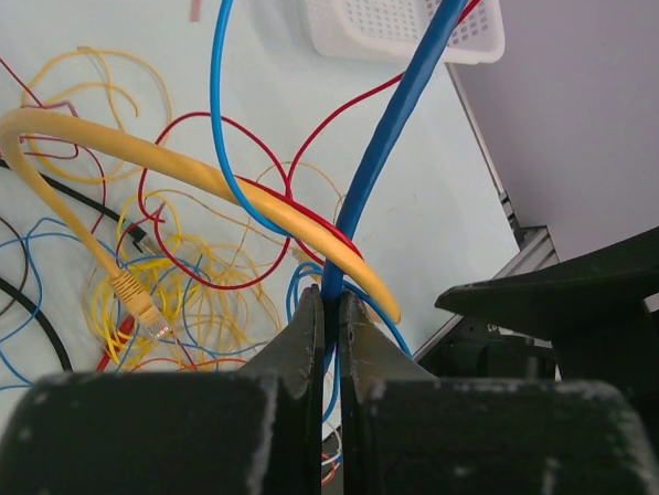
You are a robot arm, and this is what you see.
Behind the surface at (453,294), at a greater camera distance, sits the surface at (482,2), by 345 mm.
Seen from the camera, of the surface at (162,393) and the surface at (371,239) the further one is the surface at (371,239).
In this image, the depth of the surface at (540,181) is roughly 699 mm.
